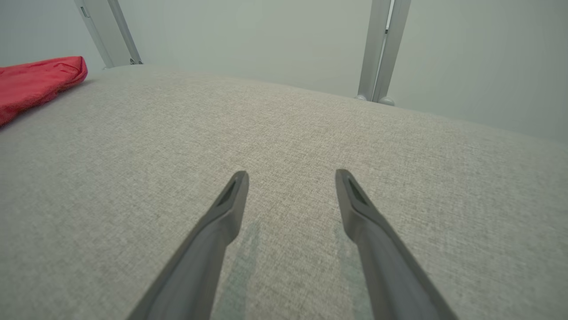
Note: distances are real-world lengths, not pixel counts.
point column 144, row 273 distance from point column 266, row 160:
10.0 cm
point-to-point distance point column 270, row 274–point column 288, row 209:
3.9 cm
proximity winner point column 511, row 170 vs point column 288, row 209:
Point column 288, row 209
